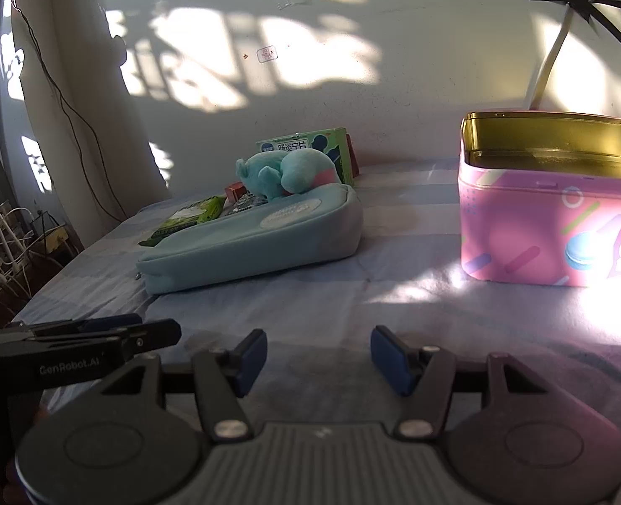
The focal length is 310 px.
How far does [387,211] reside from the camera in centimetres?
29.6

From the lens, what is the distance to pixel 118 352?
0.131m

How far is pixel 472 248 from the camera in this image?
0.175 metres

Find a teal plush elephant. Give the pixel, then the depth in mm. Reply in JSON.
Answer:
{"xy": [286, 174], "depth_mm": 293}

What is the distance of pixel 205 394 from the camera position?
6.9 centimetres

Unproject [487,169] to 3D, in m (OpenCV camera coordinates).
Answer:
(0.095, -0.046, 0.145)

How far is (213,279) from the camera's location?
0.834 ft

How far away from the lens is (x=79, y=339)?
4.81 inches

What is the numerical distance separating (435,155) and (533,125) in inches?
6.44

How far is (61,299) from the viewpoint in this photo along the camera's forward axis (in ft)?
1.175

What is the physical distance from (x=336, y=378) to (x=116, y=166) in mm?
776

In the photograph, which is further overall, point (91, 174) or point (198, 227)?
point (91, 174)

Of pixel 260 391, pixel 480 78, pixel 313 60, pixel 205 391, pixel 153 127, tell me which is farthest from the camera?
pixel 153 127

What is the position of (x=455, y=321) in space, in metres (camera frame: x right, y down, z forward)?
(0.079, 0.037, 0.155)

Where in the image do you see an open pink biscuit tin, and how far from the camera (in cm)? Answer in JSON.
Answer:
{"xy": [554, 235], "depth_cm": 13.6}

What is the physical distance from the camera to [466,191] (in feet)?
0.535

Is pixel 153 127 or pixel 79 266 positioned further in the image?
pixel 153 127

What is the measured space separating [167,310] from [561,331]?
0.287m
